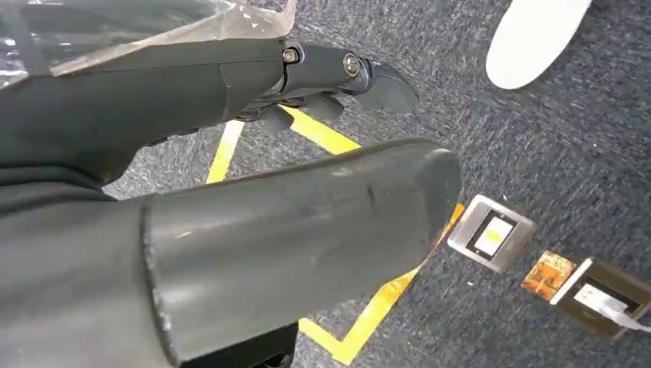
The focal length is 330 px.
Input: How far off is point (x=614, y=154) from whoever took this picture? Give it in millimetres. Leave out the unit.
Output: 491
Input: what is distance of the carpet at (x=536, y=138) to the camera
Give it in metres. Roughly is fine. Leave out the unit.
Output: 0.52
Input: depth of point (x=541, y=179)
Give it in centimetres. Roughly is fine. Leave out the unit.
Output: 53
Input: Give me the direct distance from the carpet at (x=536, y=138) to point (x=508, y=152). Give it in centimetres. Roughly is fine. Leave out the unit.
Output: 5
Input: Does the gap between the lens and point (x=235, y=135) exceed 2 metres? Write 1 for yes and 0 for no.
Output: 0
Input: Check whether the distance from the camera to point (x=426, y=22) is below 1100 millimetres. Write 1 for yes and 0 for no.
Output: 1
